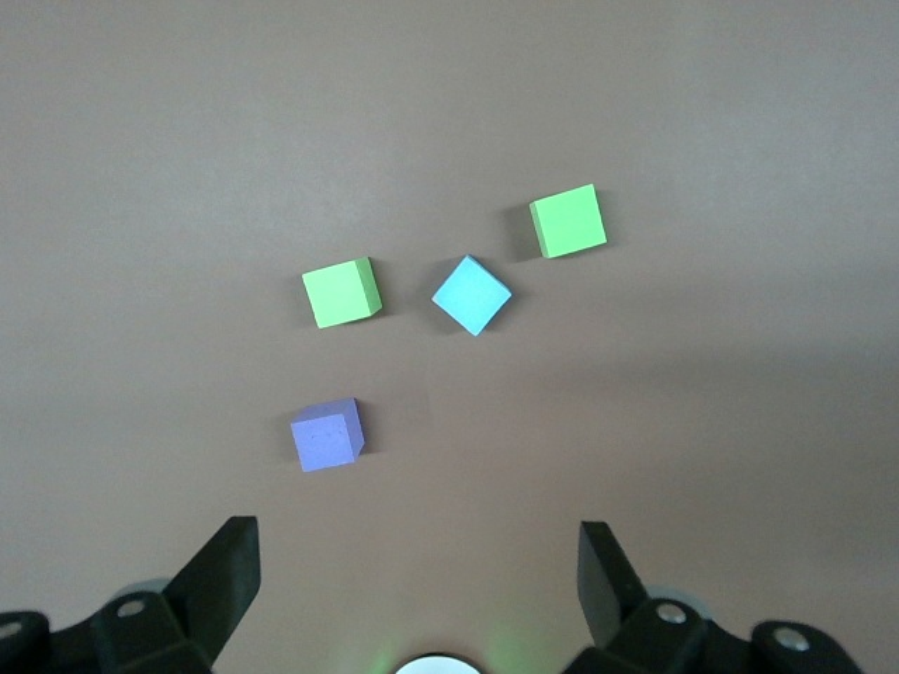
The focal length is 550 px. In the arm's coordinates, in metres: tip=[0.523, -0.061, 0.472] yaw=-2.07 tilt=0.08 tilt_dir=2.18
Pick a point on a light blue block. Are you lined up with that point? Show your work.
Light blue block: pixel (469, 295)
Where the gripper would land: (460, 329)
Error right in the picture ≈ 0.012 m
Error up in the picture ≈ 0.044 m
Picture right, in the arm's axes = (cos(yaw), sin(yaw)) = (cos(-2.07), sin(-2.07)) = (-0.479, -0.878)
Picture up, in the arm's axes = (-sin(yaw), cos(yaw)) = (0.878, -0.479)
Move = error right * picture right + error up * picture up = 0.012 * (-0.479, -0.878) + 0.044 * (0.878, -0.479) = (0.033, -0.032) m
Target = tip + move = (0.523, -0.061) + (0.033, -0.032) = (0.556, -0.093) m
Length of the move = sqrt(0.033^2 + (-0.032)^2) = 0.046 m
Lined up (within 0.02 m)? 0.046 >= 0.02, so no
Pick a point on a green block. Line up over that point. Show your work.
Green block: pixel (566, 218)
Where the gripper would land: (460, 329)
Error right in the picture ≈ 0.111 m
Error up in the picture ≈ 0.121 m
Picture right, in the arm's axes = (cos(yaw), sin(yaw)) = (cos(-2.07), sin(-2.07)) = (-0.479, -0.878)
Picture up, in the arm's axes = (-sin(yaw), cos(yaw)) = (0.878, -0.479)
Move = error right * picture right + error up * picture up = 0.111 * (-0.479, -0.878) + 0.121 * (0.878, -0.479) = (0.053, -0.155) m
Target = tip + move = (0.523, -0.061) + (0.053, -0.155) = (0.576, -0.216) m
Length of the move = sqrt(0.053^2 + (-0.155)^2) = 0.164 m
Lined up before moving (within 0.02 m)? 0.164 >= 0.02, so no
